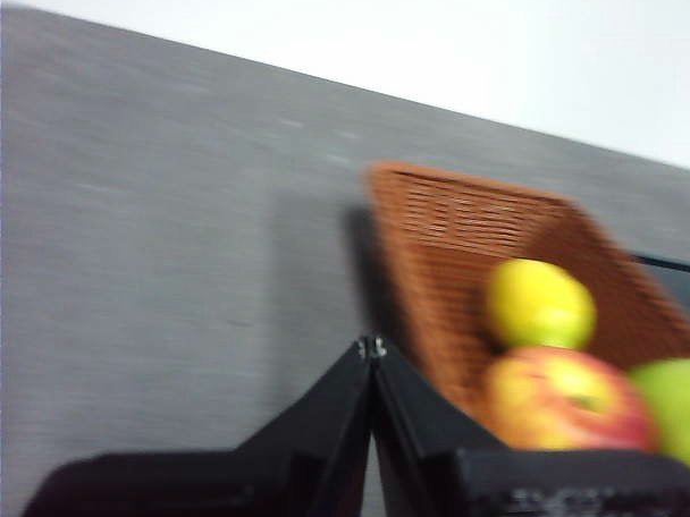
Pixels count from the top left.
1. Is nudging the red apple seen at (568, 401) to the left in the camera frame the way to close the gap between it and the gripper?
yes
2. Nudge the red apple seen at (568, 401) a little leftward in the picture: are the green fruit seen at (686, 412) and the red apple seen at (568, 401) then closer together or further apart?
further apart
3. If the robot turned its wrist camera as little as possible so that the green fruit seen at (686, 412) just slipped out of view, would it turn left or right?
left
